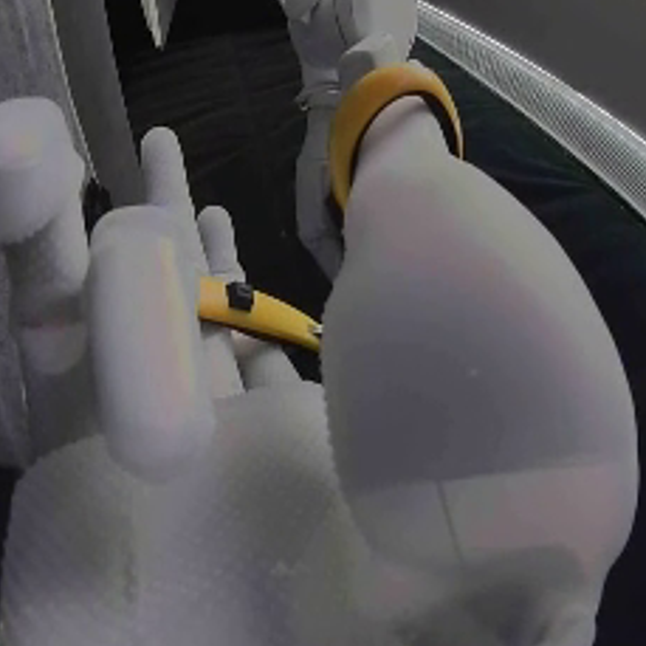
What is the depth value of the spot at pixel (x=590, y=159), in m?
Answer: Approximately 1.38 m
Answer this for the image: the spot at pixel (x=266, y=60) closer to the camera than the spot at pixel (x=207, y=153)?
Answer: No
Distance of the spot at pixel (x=266, y=150) from the lens, in m?
Answer: Approximately 1.37 m
Which one is more in the foreground, the spot at pixel (x=531, y=77) or the spot at pixel (x=193, y=69)?
Answer: The spot at pixel (x=531, y=77)
